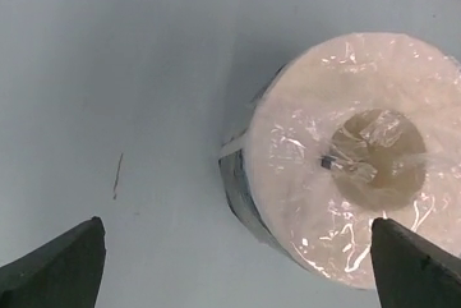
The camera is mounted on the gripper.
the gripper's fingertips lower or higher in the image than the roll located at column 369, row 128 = lower
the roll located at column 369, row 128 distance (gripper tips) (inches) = 3
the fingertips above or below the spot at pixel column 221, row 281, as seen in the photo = above
